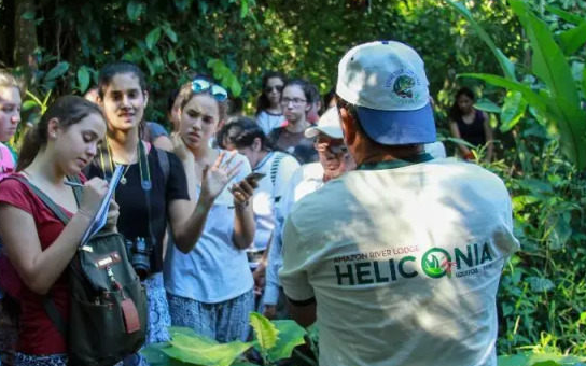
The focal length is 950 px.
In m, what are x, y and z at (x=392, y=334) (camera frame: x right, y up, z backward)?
(0.24, -0.36, -2.26)

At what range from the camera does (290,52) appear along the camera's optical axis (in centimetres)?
1289

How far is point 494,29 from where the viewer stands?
10105 mm

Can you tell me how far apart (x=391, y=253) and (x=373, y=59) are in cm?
49

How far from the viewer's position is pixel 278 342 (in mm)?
3597

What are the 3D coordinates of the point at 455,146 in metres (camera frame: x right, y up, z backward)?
(1.67, 0.37, -9.83)

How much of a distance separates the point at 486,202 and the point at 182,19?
234 inches

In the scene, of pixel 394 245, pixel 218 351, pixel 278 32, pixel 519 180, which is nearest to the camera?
pixel 394 245

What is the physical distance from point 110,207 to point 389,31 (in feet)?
31.2

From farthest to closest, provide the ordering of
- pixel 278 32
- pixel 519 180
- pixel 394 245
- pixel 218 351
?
pixel 278 32
pixel 519 180
pixel 218 351
pixel 394 245

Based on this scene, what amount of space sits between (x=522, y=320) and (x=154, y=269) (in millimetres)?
2436

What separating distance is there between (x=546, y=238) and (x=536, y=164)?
96 cm

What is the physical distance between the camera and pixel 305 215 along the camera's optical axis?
2.29 metres

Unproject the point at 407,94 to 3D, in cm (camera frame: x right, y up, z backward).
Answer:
(28, 22, -236)

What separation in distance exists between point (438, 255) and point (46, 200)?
1.86 m

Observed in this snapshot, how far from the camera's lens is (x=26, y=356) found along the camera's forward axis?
3532mm

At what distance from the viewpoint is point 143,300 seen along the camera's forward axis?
3.71 m

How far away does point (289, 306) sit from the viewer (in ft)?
8.16

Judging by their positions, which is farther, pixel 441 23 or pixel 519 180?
pixel 441 23

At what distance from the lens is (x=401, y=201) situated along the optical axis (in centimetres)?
227

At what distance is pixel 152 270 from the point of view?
4.23 m

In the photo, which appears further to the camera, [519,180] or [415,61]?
[519,180]
